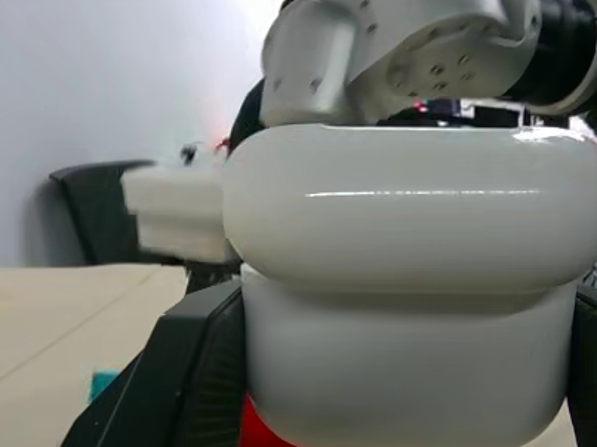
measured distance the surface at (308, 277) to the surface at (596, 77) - 0.279 m
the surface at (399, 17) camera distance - 0.234 m
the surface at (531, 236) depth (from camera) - 0.071 m
